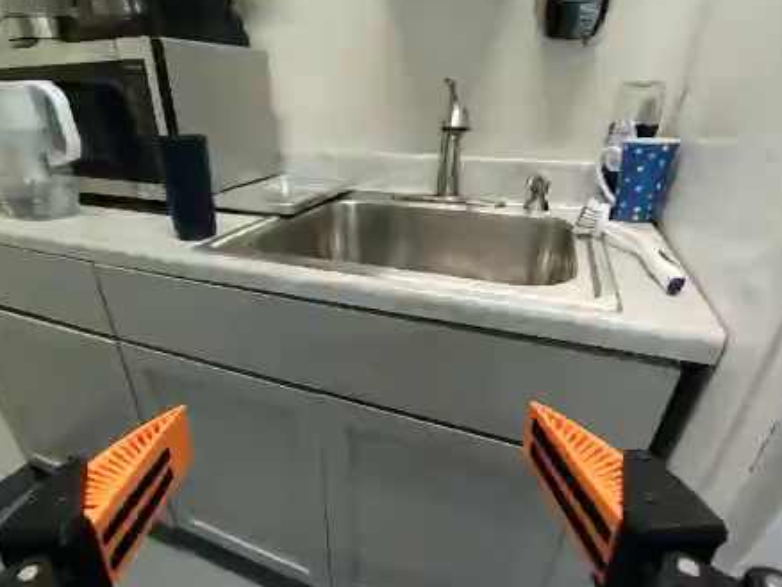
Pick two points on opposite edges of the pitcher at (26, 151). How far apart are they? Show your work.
Physical size ≈ 24.8 cm
Edge pixels: (16, 82), (36, 218)
Apparent size = sqrt((36 - 16)^2 + (218 - 82)^2) = 137 px
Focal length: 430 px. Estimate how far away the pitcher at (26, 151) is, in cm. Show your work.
Distance from the camera = focal length * physical size / apparent size = 430 * 24.8 / 137 = 77.8 cm
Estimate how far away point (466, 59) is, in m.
0.901
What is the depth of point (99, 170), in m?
0.917
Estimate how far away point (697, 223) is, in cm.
58.0
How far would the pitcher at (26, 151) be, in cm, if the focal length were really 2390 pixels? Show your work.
Distance from the camera = focal length * physical size / apparent size = 2390 * 24.8 / 137 = 432.6 cm
